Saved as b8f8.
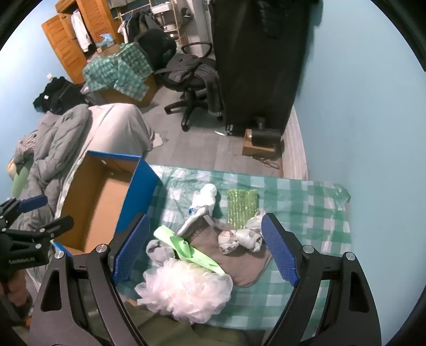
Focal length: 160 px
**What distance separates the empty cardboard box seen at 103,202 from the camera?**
43.4 centimetres

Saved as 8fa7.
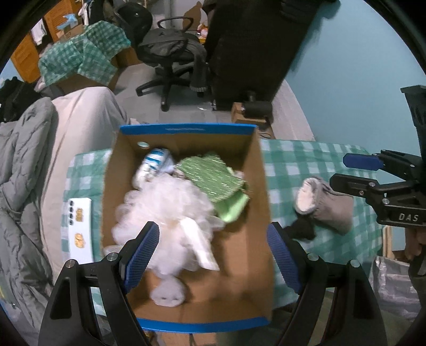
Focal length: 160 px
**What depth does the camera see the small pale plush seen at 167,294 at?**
20.7 centimetres

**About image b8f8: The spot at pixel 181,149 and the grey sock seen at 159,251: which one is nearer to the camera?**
the grey sock seen at 159,251

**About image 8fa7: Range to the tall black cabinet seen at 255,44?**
65.0 centimetres

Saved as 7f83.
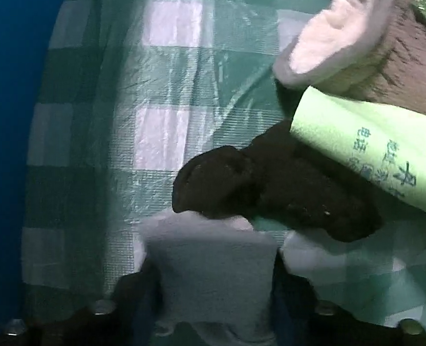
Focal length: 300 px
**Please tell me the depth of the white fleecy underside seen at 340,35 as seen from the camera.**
10.5 centimetres

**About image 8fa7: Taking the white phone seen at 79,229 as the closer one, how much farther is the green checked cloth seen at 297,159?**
10.3 centimetres

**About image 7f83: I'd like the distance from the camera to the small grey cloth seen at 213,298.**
10.3 centimetres

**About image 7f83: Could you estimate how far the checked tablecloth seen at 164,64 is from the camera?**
11.3 centimetres

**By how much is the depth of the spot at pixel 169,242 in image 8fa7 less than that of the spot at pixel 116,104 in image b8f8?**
92.3 centimetres

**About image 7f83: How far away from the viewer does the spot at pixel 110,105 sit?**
11.0 centimetres

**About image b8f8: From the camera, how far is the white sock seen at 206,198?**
36.0 centimetres

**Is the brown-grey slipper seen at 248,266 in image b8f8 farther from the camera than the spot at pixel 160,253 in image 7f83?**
yep

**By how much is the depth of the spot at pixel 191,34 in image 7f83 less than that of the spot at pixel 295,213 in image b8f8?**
23.2 centimetres

